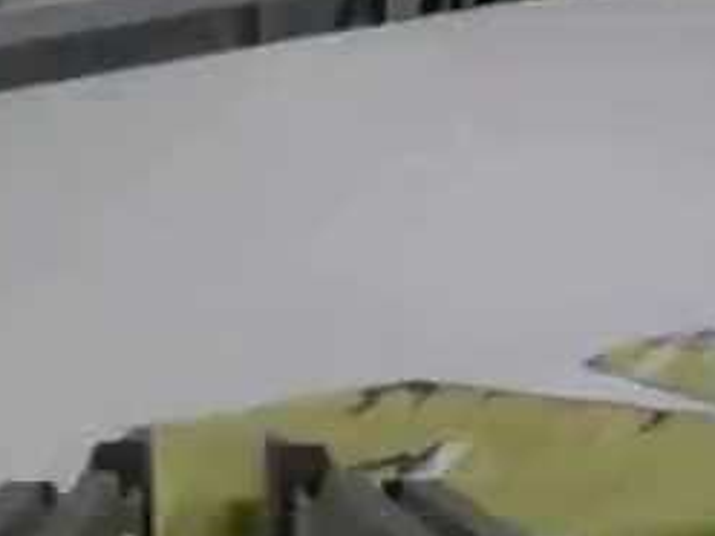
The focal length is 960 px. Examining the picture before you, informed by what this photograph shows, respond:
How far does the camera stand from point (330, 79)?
0.554 meters

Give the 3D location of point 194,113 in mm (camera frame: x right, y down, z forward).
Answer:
(-90, -85, 516)

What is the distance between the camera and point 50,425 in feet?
0.951

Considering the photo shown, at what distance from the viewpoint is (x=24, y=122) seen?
20.00 inches

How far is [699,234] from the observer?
1.307ft

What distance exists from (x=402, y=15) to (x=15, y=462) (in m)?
1.161

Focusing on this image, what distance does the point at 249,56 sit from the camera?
1.954 feet

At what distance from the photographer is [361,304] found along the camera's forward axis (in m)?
0.354

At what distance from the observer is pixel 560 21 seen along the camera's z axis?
0.635 metres

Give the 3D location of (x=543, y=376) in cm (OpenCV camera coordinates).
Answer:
(5.6, 3.3, 31.8)

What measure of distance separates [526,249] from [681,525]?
0.148 metres

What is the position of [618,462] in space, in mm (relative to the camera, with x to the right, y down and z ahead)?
(68, 52, 279)

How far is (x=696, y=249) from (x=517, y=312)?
0.082m

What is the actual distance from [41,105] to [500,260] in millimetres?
296

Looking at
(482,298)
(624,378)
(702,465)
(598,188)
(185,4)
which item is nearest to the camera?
(702,465)

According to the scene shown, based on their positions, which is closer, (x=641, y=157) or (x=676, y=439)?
(x=676, y=439)

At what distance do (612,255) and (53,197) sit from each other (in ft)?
0.788

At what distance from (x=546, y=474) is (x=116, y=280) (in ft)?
0.579

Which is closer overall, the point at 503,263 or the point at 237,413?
the point at 237,413

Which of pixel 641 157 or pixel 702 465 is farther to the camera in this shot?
pixel 641 157

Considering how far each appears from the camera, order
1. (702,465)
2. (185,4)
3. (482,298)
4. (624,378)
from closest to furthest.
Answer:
(702,465) → (624,378) → (482,298) → (185,4)

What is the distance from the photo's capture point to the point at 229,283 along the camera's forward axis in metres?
0.365

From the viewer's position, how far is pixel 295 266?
0.376 metres
